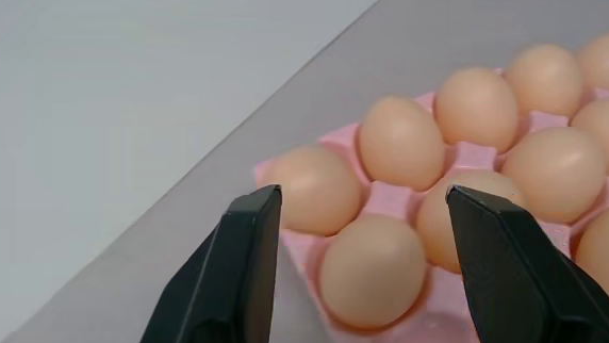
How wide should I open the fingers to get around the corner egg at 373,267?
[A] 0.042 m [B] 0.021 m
A
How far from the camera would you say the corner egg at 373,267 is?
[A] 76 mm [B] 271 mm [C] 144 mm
C
